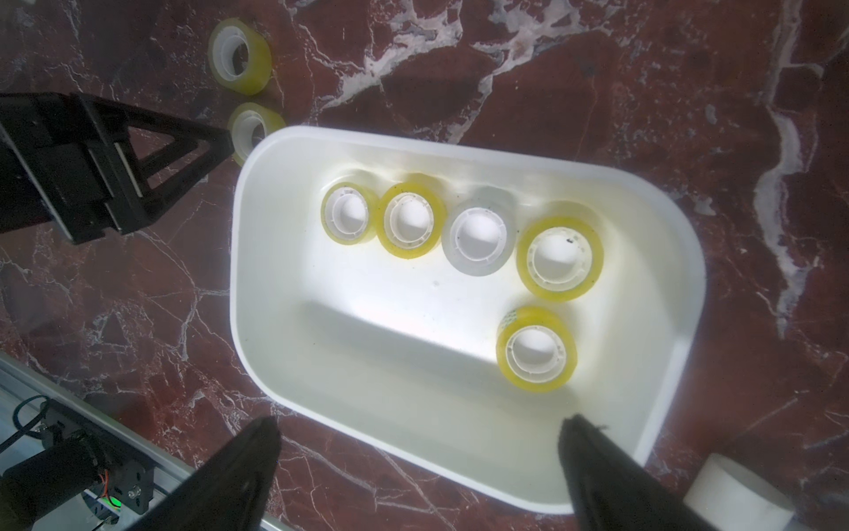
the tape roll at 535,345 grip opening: 0.048 m.
